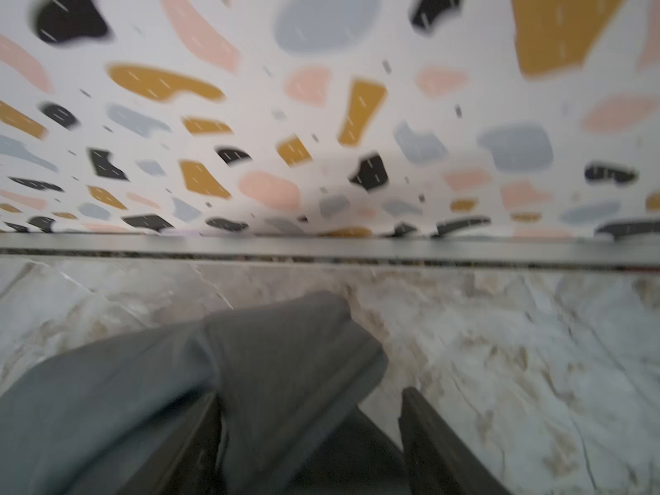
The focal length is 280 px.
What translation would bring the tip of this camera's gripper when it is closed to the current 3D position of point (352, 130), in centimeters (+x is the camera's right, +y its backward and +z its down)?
(2.2, -9.5, -12.4)

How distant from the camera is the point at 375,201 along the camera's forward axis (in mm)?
261

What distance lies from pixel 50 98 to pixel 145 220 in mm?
157

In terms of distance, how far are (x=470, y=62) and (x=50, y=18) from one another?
217 mm

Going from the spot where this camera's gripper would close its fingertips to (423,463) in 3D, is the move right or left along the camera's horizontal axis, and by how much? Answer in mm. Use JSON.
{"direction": "right", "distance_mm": 34}

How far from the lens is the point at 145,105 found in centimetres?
17.6

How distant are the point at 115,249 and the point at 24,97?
183 mm

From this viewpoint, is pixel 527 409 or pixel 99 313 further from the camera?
pixel 99 313

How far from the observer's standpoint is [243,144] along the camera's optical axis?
204mm

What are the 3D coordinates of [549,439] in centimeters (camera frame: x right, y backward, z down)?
(16.4, -22.2, 13.4)

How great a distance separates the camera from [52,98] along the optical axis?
0.566 ft

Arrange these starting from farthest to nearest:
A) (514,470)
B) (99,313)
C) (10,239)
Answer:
1. (10,239)
2. (99,313)
3. (514,470)

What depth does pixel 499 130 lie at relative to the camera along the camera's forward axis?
186 mm

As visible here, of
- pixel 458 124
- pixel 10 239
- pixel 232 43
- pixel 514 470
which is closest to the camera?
pixel 232 43

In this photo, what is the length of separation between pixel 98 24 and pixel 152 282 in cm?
22.8

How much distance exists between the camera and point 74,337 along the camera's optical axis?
0.276 m

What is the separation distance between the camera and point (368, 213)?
278 millimetres

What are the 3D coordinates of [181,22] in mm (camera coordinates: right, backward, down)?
(-75, -133, -106)

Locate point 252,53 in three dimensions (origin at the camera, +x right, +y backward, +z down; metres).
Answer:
(-0.042, -0.146, -0.098)

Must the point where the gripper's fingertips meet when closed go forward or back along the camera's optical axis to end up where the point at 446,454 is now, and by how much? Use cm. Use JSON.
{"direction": "back", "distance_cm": 2.6}

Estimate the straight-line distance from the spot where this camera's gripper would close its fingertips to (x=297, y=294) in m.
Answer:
0.183

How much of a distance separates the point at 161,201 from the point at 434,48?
0.271m

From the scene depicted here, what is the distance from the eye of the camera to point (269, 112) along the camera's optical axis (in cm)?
17.9

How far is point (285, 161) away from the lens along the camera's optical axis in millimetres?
219

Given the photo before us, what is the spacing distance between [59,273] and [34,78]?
23.5 centimetres
